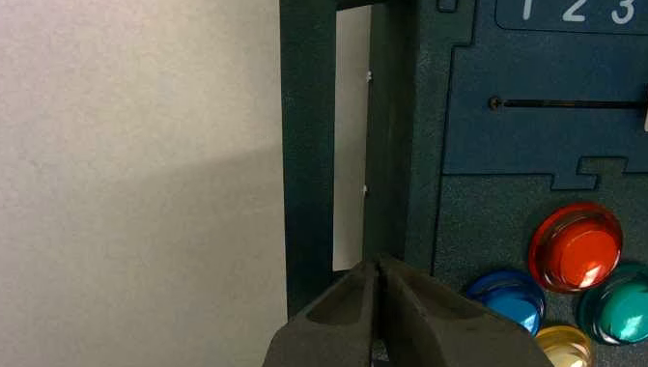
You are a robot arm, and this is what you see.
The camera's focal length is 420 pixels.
Please compute the straight-line distance between the spot at pixel (82,227) and the spot at pixel (267,135). Give it in centimeters. Just the number.
=> 10.5
What's the distance to the spot at pixel (249,14) from the camera position? Give it in centimeters. Just the number.
=> 19.4
Let me check the distance from the spot at pixel (157,275) to the spot at pixel (602,310). Give it in centimeters. Just the number.
=> 20.9
